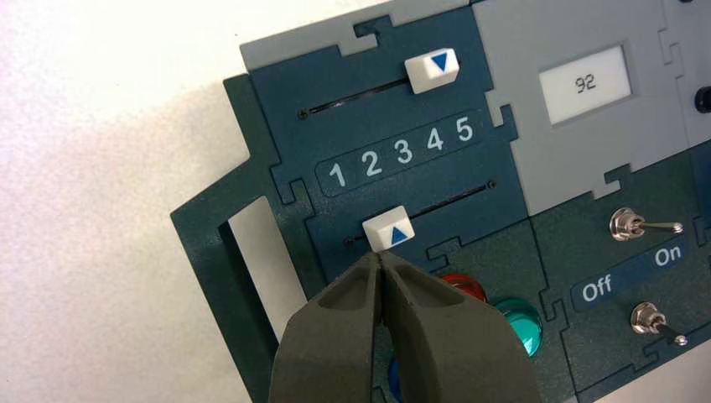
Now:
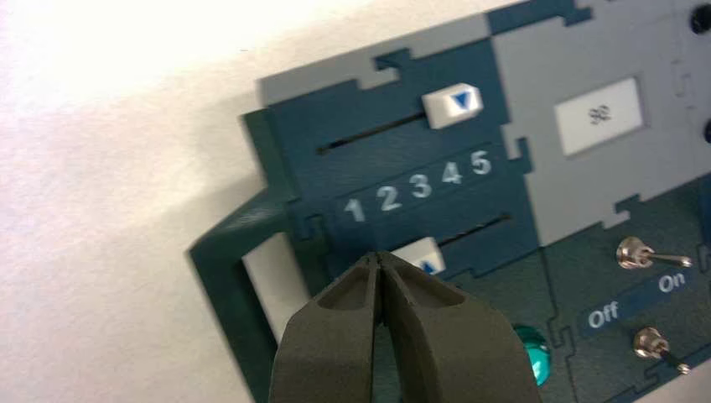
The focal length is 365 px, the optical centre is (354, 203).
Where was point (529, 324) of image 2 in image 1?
[519, 296]
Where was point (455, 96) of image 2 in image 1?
[435, 58]
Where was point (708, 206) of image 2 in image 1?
[702, 178]
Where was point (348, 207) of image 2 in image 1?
[332, 172]
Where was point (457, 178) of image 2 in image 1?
[441, 144]
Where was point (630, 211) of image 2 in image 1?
[622, 182]
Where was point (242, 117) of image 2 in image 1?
[224, 82]
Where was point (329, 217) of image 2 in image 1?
[312, 181]
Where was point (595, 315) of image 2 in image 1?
[589, 288]
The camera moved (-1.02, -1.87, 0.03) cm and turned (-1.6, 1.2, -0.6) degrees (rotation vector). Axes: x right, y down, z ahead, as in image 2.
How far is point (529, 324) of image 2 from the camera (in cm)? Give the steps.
Match in image 1: (519, 296)
Lens distortion: small
With the camera's turn undone = (519, 296) rotated by (1.6, -1.2, 0.6) degrees = (508, 286)
Parallax in y = 286 − 324 = -38 px
Pixels from centre = 286 − 203 = 83 px
Depth = (focal length × move down − pixels from centre × move ahead) ÷ parallax = (365 × (-1.87) − 83 × 0.03) ÷ (-38) = (-682.55 − 2.49) ÷ (-38) = -685.04 ÷ (-38) = 18.0 cm
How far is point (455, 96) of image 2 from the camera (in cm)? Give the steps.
Match in image 1: (435, 58)
Lens distortion: small
With the camera's turn undone = (435, 58) rotated by (1.6, -1.2, 0.6) degrees = (429, 48)
Parallax in y = 48 − 96 = -48 px
Pixels from centre = 48 − 203 = -155 px
Depth = (focal length × move down − pixels from centre × move ahead) ÷ parallax = (365 × (-1.87) − (-155) × 0.03) ÷ (-48) = (-682.55 − (-4.65)) ÷ (-48) = -677.9 ÷ (-48) = 14.1 cm
